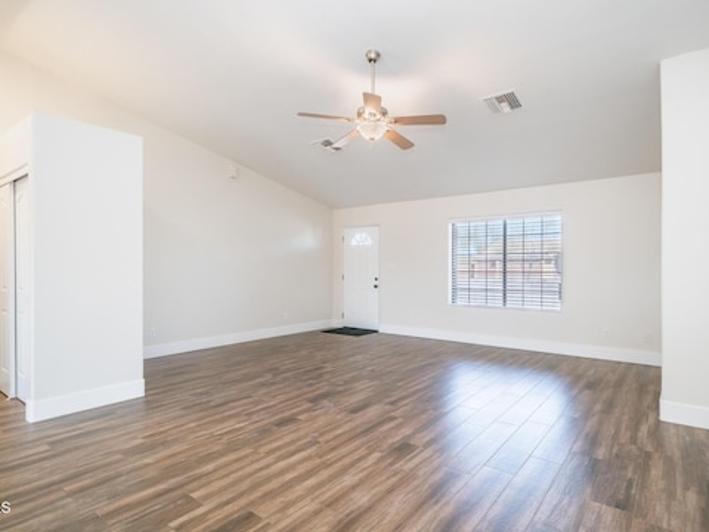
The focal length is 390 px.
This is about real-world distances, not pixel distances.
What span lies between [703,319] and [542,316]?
9.21 ft

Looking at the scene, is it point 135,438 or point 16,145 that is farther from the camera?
point 16,145

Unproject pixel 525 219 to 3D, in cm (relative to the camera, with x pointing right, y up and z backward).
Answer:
(270, 73, -597)

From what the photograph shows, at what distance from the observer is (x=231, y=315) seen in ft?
22.2

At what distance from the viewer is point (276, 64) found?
13.1 ft

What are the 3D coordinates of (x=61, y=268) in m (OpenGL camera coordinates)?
(-2.52, -0.02, -3.71)

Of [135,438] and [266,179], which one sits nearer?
[135,438]

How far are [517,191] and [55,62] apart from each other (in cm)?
610

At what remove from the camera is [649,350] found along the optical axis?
4.79 metres

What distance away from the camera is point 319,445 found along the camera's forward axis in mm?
2859

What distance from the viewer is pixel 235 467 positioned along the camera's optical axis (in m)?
2.59

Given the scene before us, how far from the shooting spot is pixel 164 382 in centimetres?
460

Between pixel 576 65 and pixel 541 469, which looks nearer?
pixel 541 469

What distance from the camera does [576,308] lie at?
5.39 meters

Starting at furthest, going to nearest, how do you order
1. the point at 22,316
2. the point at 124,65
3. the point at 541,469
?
the point at 124,65 > the point at 22,316 > the point at 541,469

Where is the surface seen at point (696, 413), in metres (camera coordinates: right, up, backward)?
(2.77, -1.19, -2.94)

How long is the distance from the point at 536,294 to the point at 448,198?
86.1 inches

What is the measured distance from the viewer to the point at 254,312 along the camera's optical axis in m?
7.07

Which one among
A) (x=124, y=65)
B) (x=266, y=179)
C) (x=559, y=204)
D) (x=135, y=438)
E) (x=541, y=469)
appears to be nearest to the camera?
(x=541, y=469)

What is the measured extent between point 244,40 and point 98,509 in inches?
145

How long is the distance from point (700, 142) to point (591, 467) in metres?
2.67

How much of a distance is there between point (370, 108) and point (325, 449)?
262 centimetres

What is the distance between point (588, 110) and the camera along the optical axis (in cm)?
386
